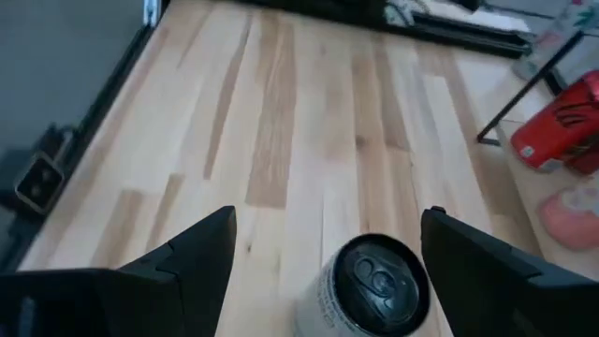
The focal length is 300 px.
Viewing this photo on a small screen that starts at the top and scrolls down, which of the canned beverage @ <365, 300> or the red can @ <556, 136> comes into view last? -> The canned beverage.
Trimming a strip off just one side edge, which side, left or right, would you crop to cut out the red can @ <556, 136> but keep the canned beverage @ <365, 300>? -> Right.
Compared with the red can @ <556, 136>, does the canned beverage @ <365, 300> need the focus ring turned more toward infinity? -> No.
Suppose the red can @ <556, 136> and the canned beverage @ <365, 300> switched positions. On which side of the red can @ <556, 136> would the canned beverage @ <365, 300> then be, right or left? -> Right.
If depth keying removed only the more distant of the canned beverage @ <365, 300> and the red can @ <556, 136>, would the red can @ <556, 136> disappear from the picture? -> Yes.
Turn the image a quarter turn anticlockwise: which of the red can @ <556, 136> or the canned beverage @ <365, 300> is then nearer the right-hand edge? -> The canned beverage.
